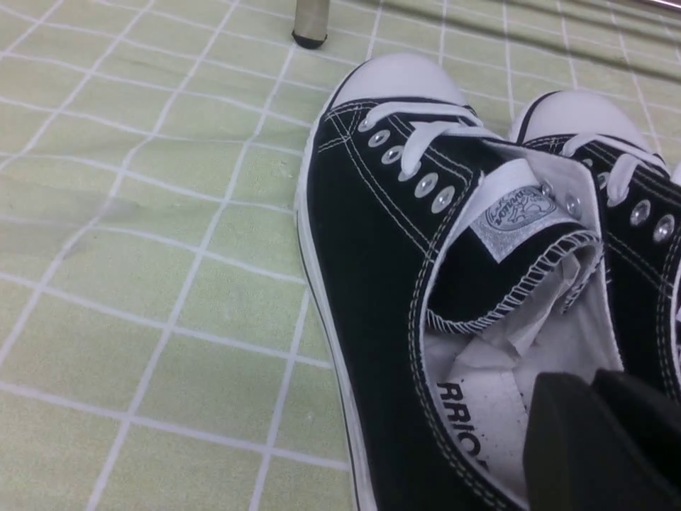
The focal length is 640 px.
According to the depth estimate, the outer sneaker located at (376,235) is 24.6 centimeters from the camera.
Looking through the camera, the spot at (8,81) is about 35.9 centimeters away.
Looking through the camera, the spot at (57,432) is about 21.6 centimeters away.
